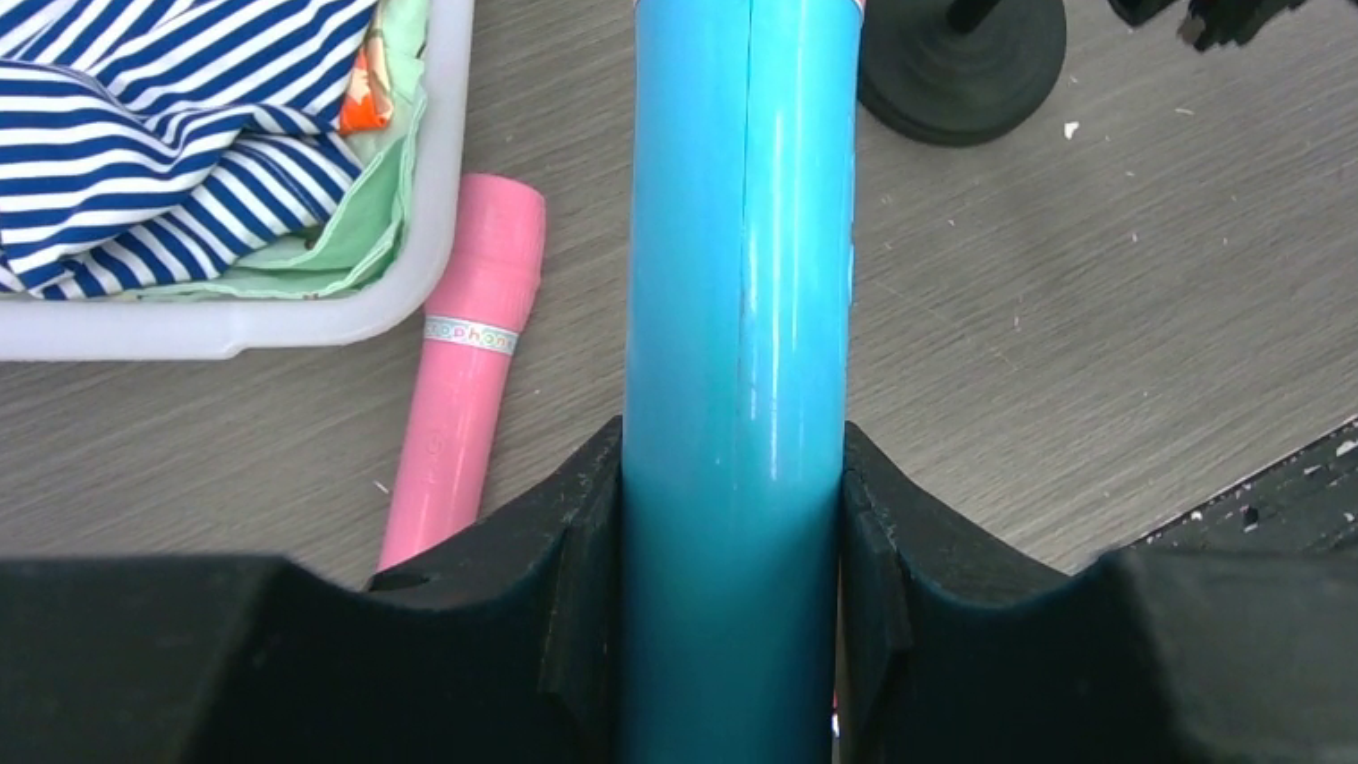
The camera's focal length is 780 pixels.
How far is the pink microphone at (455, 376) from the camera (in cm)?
29.2
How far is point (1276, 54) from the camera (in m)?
0.406
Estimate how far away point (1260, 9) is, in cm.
19.4
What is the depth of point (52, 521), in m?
0.309
